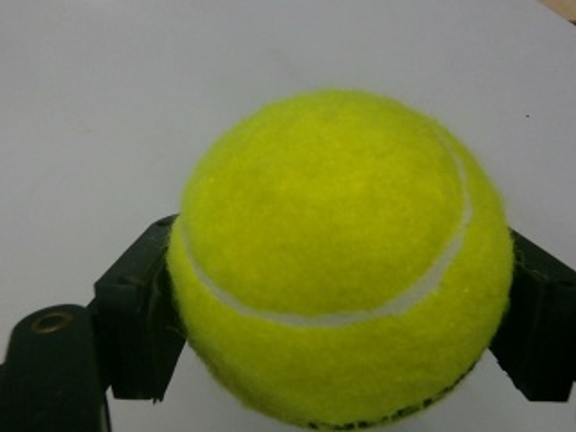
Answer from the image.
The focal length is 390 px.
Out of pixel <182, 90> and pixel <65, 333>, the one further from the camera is pixel <182, 90>.
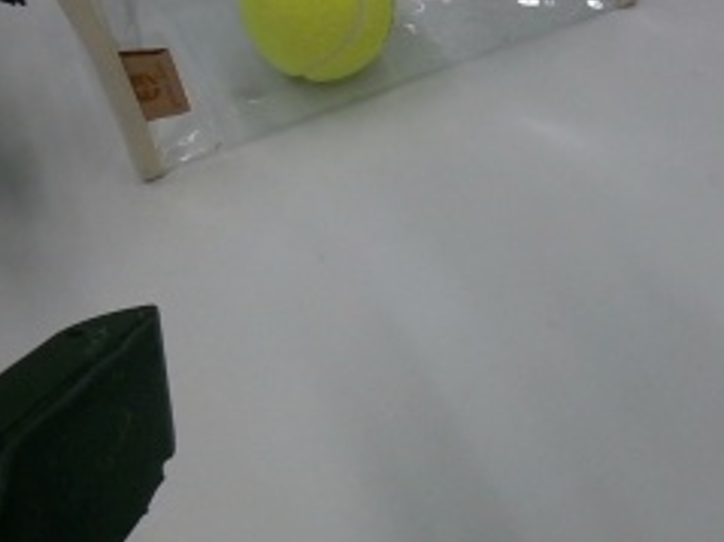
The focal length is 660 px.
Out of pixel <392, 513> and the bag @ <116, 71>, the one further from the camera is the bag @ <116, 71>.
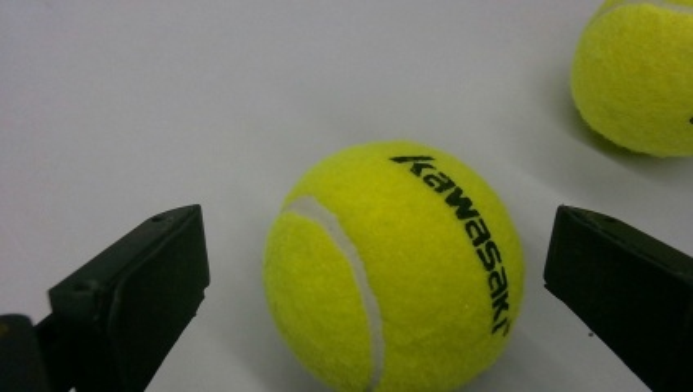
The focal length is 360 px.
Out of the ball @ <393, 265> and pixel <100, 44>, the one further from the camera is pixel <100, 44>.
